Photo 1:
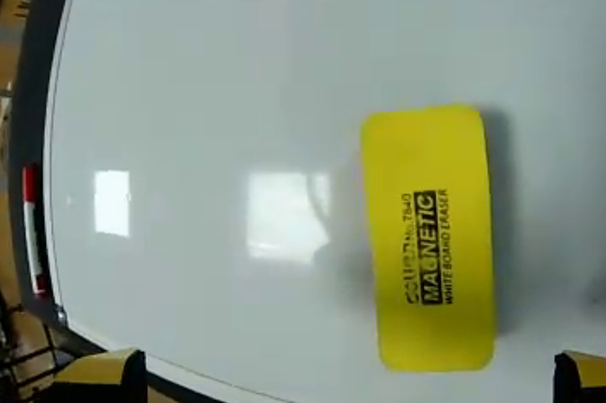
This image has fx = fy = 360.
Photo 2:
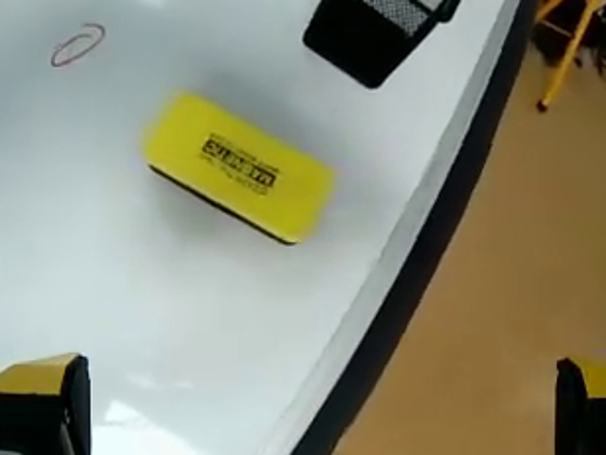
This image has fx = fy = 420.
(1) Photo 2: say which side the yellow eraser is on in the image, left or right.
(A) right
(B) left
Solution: (B) left
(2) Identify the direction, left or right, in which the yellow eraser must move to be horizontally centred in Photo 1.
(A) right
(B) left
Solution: (B) left
